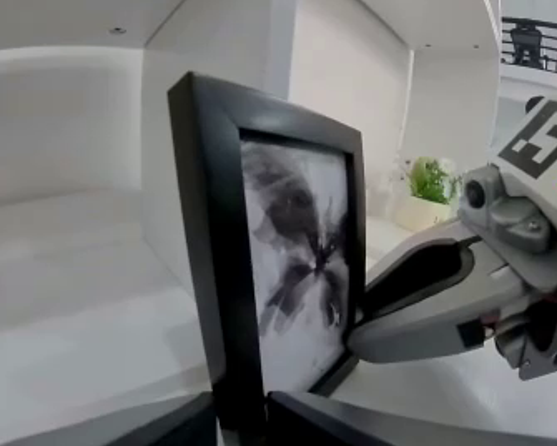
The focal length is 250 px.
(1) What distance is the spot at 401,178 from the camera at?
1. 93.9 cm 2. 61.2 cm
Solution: 2. 61.2 cm
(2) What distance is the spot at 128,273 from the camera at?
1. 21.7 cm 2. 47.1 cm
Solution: 1. 21.7 cm
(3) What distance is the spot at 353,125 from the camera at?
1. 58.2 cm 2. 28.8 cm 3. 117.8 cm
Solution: 1. 58.2 cm
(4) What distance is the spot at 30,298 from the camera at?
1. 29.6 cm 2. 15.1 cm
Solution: 2. 15.1 cm
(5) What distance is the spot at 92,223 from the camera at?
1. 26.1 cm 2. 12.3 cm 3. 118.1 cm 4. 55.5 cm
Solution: 1. 26.1 cm
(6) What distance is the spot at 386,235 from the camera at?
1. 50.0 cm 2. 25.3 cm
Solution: 1. 50.0 cm
